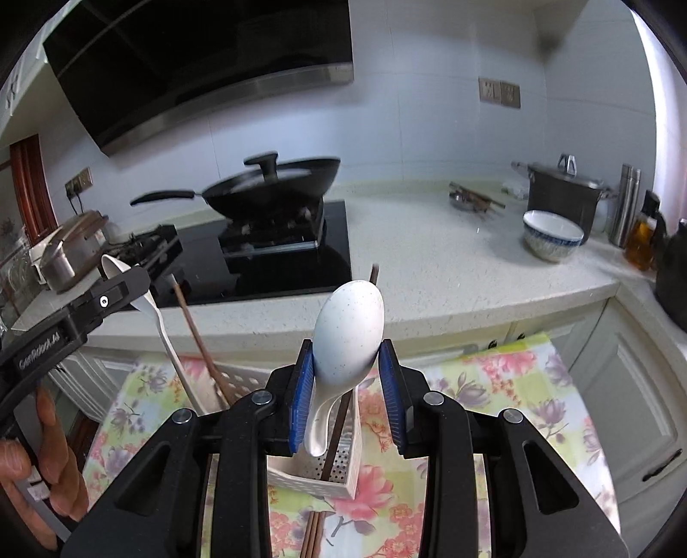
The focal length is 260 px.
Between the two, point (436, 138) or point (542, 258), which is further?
point (436, 138)

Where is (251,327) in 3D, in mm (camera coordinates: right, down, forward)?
(-129, 60, 347)

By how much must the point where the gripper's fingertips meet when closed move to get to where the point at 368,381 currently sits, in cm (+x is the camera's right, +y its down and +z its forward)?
(3.2, 10.6, 23.6)

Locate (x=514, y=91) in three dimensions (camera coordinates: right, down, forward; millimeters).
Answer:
(587, -668, 595)

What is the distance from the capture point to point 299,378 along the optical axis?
9.3 cm

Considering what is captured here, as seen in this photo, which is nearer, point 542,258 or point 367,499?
point 367,499

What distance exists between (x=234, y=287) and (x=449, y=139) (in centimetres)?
77.6

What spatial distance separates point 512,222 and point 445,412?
0.662m

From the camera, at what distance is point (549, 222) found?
420mm

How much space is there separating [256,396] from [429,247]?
45.9 cm

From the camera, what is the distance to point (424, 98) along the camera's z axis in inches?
25.65

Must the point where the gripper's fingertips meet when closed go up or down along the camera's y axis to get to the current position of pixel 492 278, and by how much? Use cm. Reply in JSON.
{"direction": "up", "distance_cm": 4.5}

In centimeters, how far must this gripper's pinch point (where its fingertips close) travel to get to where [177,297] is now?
18.8

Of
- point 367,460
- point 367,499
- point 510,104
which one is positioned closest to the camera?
point 367,499

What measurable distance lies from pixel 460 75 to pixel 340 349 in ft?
3.027

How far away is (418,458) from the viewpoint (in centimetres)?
25.7

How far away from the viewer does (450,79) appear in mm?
606

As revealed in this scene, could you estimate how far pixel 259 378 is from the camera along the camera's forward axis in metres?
0.223

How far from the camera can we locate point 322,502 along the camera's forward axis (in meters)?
0.223

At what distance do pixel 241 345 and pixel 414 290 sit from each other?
0.261 metres

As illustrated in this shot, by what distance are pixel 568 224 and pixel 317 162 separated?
58.2cm

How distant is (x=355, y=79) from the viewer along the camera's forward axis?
0.622 metres

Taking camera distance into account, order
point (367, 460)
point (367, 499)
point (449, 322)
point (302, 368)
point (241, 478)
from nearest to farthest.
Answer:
point (241, 478)
point (302, 368)
point (367, 499)
point (367, 460)
point (449, 322)

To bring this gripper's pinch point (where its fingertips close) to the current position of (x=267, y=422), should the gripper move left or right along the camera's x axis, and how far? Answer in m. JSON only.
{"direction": "left", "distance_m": 0.025}

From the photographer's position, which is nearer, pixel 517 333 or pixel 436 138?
pixel 517 333

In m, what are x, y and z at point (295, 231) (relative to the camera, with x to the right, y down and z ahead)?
(-0.097, -0.102, 0.504)

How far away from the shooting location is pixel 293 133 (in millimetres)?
716
